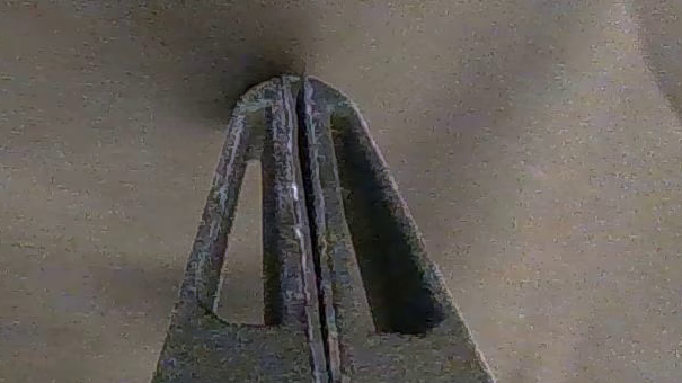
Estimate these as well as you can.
The image puts the point at (398,356) at a depth of 8.4cm.
The depth of the point at (360,76) is 15.8cm.
Looking through the camera, the point at (409,85) is about 16.5cm away.
